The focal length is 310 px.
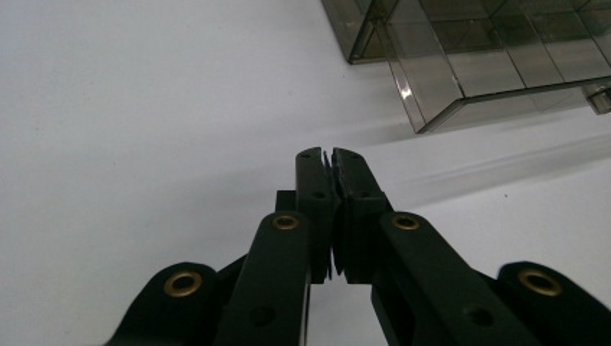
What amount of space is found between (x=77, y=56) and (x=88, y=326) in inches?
5.52

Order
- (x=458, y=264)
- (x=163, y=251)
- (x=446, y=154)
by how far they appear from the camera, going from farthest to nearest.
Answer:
1. (x=446, y=154)
2. (x=163, y=251)
3. (x=458, y=264)

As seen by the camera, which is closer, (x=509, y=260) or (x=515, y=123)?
(x=509, y=260)

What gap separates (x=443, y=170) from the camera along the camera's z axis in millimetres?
182

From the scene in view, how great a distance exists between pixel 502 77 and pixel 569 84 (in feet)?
0.27

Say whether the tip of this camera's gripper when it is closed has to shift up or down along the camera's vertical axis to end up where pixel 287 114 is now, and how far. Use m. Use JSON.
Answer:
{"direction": "up", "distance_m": 0.041}

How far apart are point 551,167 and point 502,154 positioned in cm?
3.3

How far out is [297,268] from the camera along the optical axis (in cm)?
6.1

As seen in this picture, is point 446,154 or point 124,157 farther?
point 446,154

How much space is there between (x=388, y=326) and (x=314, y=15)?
204 millimetres

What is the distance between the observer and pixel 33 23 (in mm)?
175

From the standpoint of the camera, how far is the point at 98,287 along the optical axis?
13.0cm

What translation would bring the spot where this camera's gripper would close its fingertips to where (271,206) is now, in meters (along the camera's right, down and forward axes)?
(-0.027, 0.009, 0.043)

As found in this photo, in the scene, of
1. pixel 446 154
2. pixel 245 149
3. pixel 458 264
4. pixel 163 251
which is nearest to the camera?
pixel 458 264

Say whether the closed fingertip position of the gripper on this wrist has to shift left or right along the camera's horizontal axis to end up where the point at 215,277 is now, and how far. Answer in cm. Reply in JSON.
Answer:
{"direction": "left", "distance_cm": 2.8}

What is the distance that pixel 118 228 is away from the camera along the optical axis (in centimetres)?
14.1

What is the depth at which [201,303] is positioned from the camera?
2.19 inches

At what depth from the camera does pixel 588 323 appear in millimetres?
51

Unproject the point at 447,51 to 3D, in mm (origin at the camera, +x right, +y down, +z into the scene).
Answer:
(98, -84, 215)

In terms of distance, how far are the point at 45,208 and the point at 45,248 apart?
1.8 cm

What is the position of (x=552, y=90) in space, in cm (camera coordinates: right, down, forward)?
(10.9, -3.7, 13.7)

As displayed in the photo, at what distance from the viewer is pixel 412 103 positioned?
15.1 cm

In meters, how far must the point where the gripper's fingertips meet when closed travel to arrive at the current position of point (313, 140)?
0.07

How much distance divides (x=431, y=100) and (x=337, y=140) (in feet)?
0.18

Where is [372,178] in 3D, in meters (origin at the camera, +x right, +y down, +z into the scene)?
(0.020, 0.001, 0.094)

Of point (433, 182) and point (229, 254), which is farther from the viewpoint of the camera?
point (433, 182)

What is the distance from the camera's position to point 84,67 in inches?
6.69
